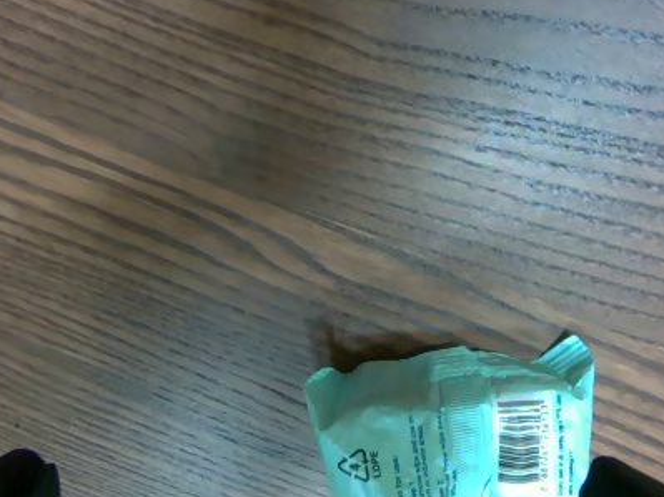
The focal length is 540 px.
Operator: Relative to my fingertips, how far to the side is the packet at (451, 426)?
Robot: Best guess: 4.1 centimeters right.
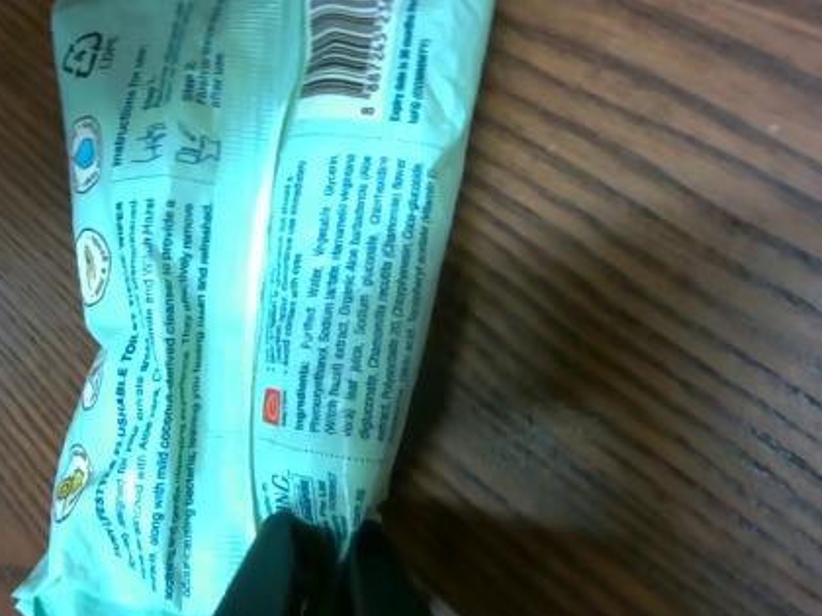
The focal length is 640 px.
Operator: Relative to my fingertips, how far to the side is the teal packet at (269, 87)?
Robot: Best guess: 1.3 centimeters left.
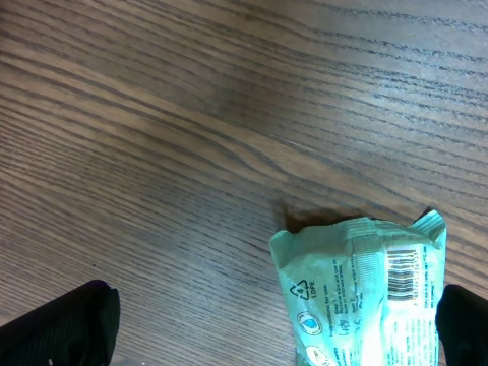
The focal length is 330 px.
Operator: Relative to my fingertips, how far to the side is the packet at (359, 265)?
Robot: Best guess: 4.1 centimeters right.
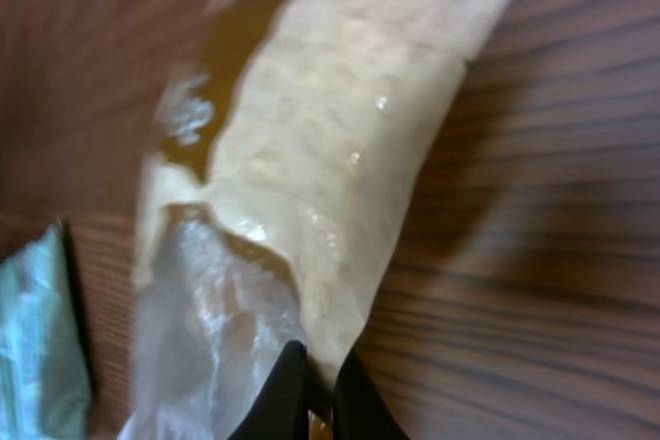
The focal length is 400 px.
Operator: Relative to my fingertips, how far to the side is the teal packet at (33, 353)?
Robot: Best guess: 15.1 centimeters left.
